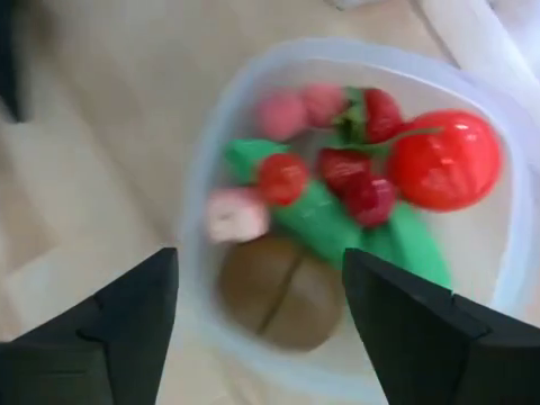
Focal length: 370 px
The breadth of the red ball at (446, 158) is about 5.2 cm.
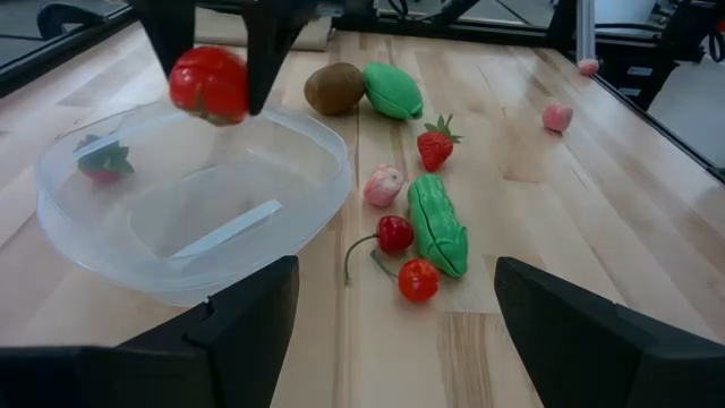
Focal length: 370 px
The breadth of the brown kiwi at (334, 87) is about 6.1 cm.
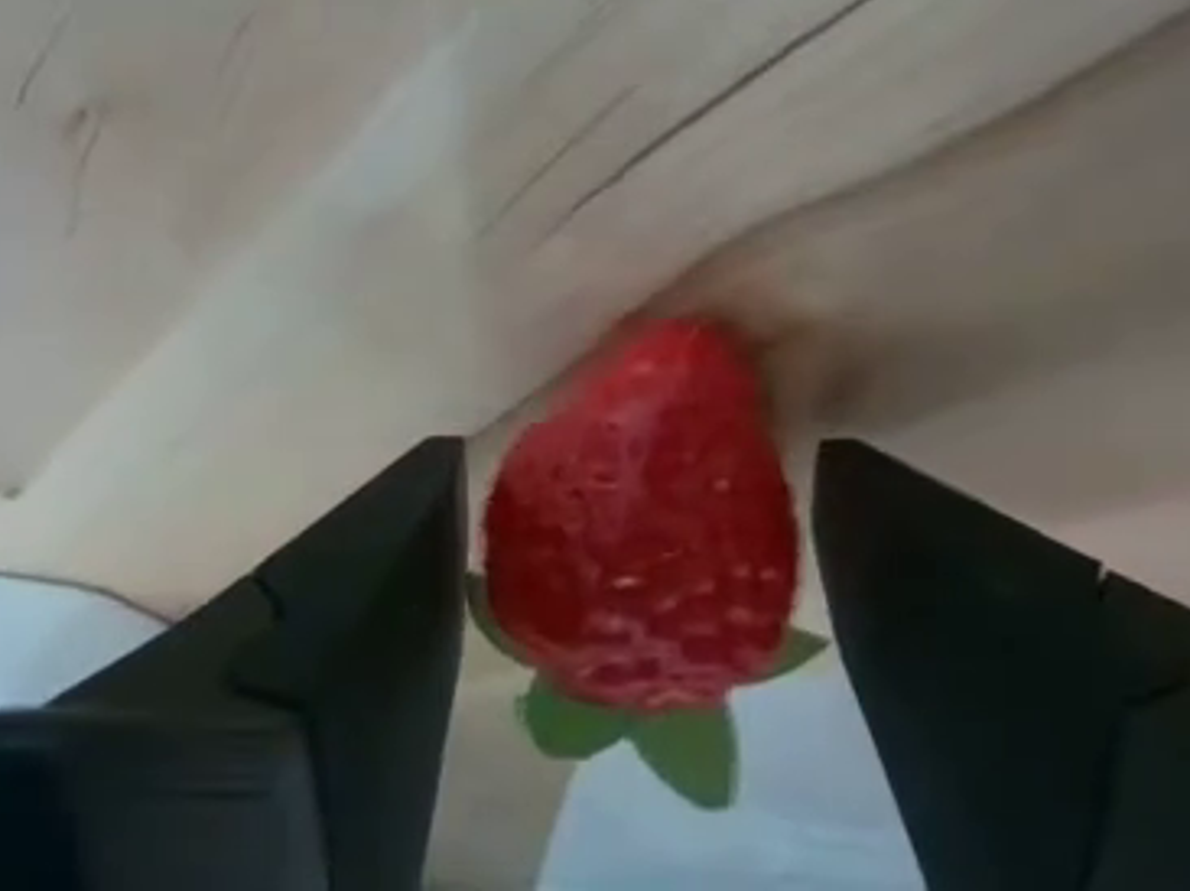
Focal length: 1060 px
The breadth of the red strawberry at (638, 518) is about 3.0 cm.
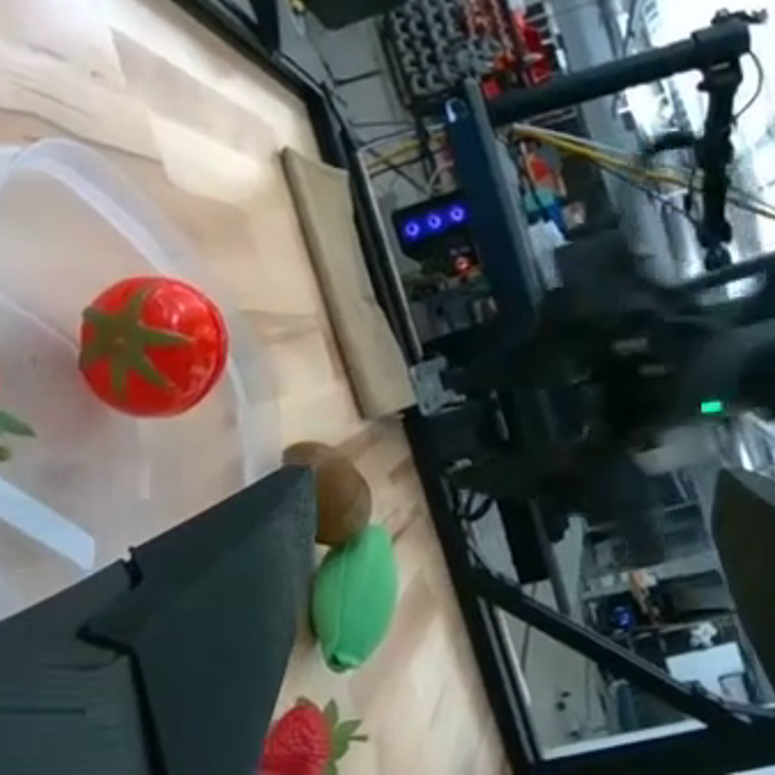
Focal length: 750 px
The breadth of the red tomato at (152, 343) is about 4.9 cm.
